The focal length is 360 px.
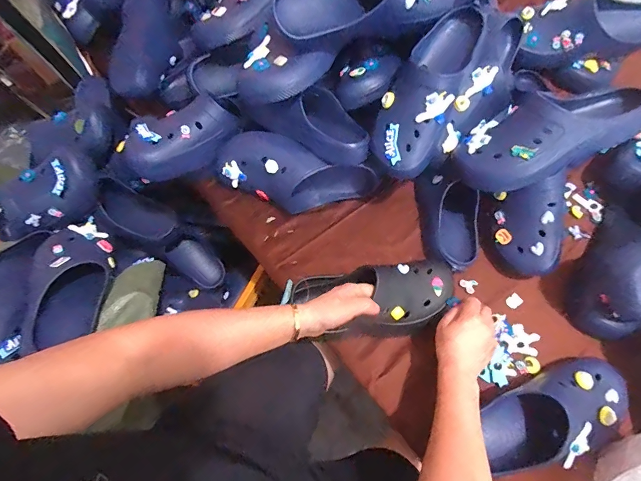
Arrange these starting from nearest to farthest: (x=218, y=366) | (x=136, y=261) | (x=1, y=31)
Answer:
(x=218, y=366), (x=136, y=261), (x=1, y=31)

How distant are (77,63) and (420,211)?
0.932 meters

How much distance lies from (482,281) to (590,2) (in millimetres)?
618

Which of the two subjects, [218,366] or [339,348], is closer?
[218,366]

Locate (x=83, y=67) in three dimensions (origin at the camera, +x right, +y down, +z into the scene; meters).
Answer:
(-0.602, -0.442, 0.953)

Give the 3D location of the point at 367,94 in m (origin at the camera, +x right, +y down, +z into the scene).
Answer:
(0.081, -0.249, 0.619)

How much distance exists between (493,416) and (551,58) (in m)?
0.740

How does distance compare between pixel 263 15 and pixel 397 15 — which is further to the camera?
pixel 263 15

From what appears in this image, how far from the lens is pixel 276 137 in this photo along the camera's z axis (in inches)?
24.31

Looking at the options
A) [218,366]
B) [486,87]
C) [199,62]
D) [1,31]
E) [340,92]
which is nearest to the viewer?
[218,366]

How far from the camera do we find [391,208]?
697 mm

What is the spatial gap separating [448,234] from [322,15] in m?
0.408

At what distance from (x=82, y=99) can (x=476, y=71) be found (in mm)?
825

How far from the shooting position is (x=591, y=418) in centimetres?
47.7

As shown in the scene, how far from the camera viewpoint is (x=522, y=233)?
0.592 m

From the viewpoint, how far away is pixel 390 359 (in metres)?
0.575

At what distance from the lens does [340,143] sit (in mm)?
599

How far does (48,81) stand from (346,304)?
1707 millimetres

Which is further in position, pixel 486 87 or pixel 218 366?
pixel 486 87

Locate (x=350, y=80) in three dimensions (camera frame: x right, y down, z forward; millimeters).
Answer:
(54, -277, 628)

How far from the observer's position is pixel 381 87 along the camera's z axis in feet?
1.997

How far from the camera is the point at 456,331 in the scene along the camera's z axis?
19.35 inches

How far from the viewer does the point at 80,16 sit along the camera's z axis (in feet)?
2.886
